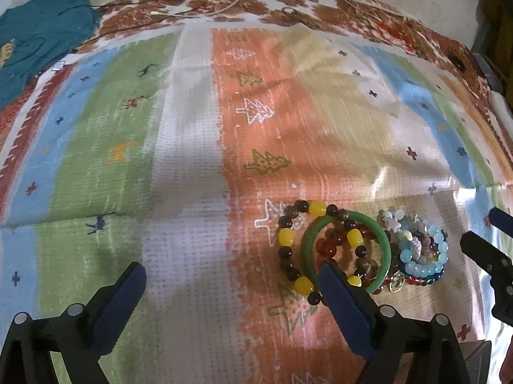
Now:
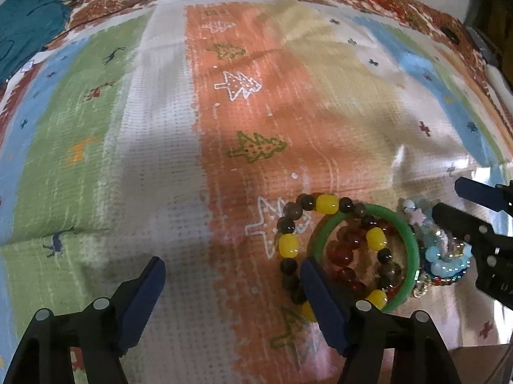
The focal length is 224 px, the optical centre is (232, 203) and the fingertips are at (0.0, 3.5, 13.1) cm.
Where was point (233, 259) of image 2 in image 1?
[244, 244]
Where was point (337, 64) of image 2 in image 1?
[339, 95]
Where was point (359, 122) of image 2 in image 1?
[351, 147]
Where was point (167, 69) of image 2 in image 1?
[196, 90]
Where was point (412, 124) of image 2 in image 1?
[400, 149]
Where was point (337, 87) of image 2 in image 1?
[337, 116]
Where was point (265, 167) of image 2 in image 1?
[272, 178]
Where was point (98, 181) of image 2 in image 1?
[138, 177]
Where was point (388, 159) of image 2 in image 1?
[371, 177]
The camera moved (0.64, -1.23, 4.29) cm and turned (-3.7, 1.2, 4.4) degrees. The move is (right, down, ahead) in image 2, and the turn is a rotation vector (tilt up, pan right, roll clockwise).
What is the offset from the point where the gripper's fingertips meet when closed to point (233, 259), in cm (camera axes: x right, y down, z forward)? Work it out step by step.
Match in image 1: (244, 244)
Lens distortion: small
With the camera's turn undone = (244, 244) rotated by (3.7, -1.2, -4.4) degrees = (242, 228)
Parallax in y = 228 − 259 = -31 px
Pixels from centre = 228 − 203 = 25 px
Depth = (focal length × move down − pixels from centre × move ahead) / parallax = (224 × (-1.23) − 25 × 4.29) / (-31) = (-275.52 − 107.25) / (-31) = -382.77 / (-31) = 12.3 cm
Right of the camera = (x − centre x) × depth / focal length = (233 − 232) × 12.3 / 224 = 0.1 cm
Down from the camera = (y − centre y) × depth / focal length = (259 − 203) × 12.3 / 224 = 3.1 cm
From the fingertips = (right, down, depth) − fingertips = (0.1, 3.1, 12.3) − (0.0, 3.5, 13.1) = (0.1, -0.4, -0.8) cm
Is that point where the fingertips would close? yes
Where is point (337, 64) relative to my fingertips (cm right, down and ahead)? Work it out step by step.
Match in image 1: (339, 95)
Lens distortion: too large to triangulate
Depth by eye ≈ 19.5 cm
Right of the camera ≈ 11.7 cm
Down from the camera ≈ -15.5 cm
From the fingertips = (right, down, depth) − fingertips = (11.7, -15.5, 19.5) − (0.0, 3.5, 13.1) = (11.7, -19.0, 6.4) cm
Is that point where the fingertips would close? no
